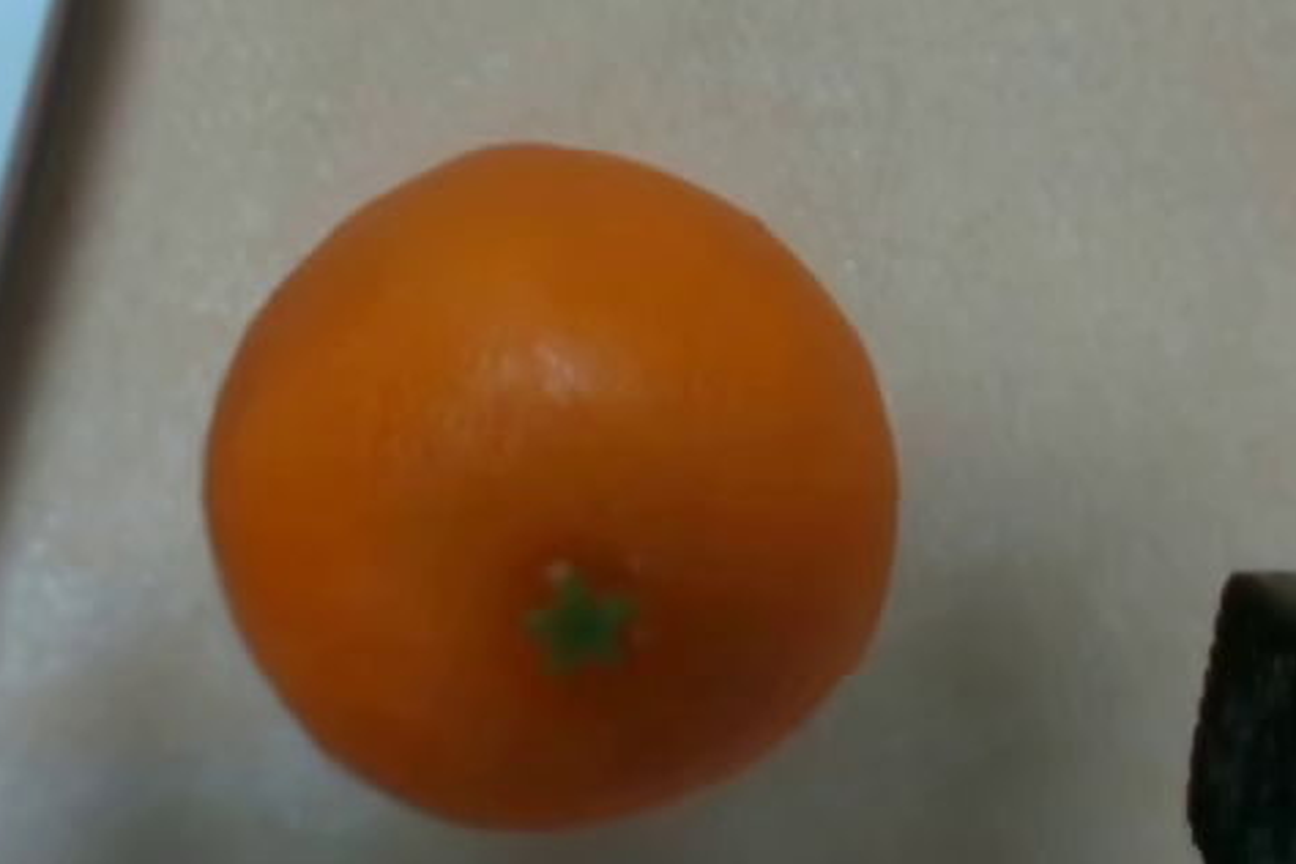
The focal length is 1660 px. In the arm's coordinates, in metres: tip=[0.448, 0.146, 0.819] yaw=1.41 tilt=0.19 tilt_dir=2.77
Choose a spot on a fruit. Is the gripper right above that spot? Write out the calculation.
Fruit: at (553, 471)
Spot straight below the gripper: (520, 562)
Error right in the picture ≈ 0.003 m
Error up in the picture ≈ 0.008 m
Picture right, in the arm's axes = (cos(yaw), sin(yaw)) = (cos(1.41), sin(1.41)) = (0.160, 0.987)
Picture up, in the arm's axes = (-sin(yaw), cos(yaw)) = (-0.987, 0.160)
Move = error right × picture right + error up × picture up = 0.003 × (0.160, 0.987) + 0.008 × (-0.987, 0.160) = (-0.007, 0.004) m
New position = tip + move = (0.448, 0.146) + (-0.007, 0.004) = (0.441, 0.150) m
Distance to move = √((-0.007)² + 0.004²) = 0.008 m
Lined up (within 0.02 m)? 0.008 < 0.02, so yes
